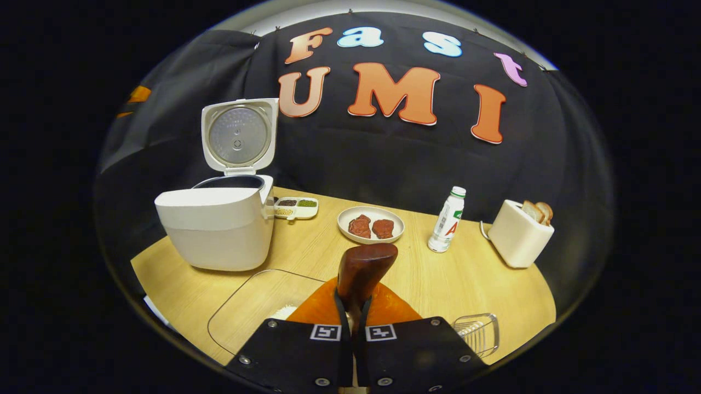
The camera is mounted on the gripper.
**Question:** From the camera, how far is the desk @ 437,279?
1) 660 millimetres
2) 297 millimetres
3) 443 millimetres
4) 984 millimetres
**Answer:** 2

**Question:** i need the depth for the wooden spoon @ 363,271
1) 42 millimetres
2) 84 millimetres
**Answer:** 2

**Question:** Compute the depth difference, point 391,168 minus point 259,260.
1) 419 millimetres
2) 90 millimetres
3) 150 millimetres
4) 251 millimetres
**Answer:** 1

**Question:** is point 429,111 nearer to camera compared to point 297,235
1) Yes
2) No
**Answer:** 2

